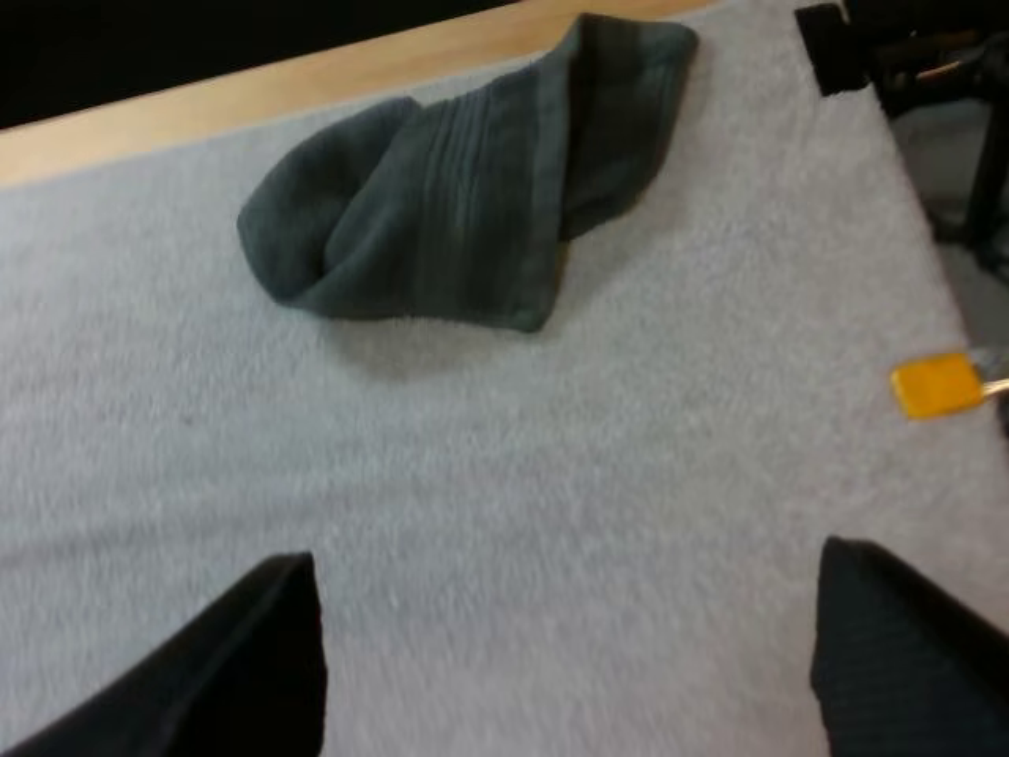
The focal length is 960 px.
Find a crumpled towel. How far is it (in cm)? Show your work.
Location: (459, 190)
Edges: (271, 297), (673, 124)
Size in the image = sqrt((673 - 271)^2 + (297 - 124)^2) = 438 px
Real size ≈ 24.6 cm
Distance = focal length * real size / size in the image = 960 * 24.6 / 438 = 53.9 cm
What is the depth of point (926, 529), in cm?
42.0
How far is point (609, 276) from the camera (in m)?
0.517
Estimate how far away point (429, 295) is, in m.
0.506
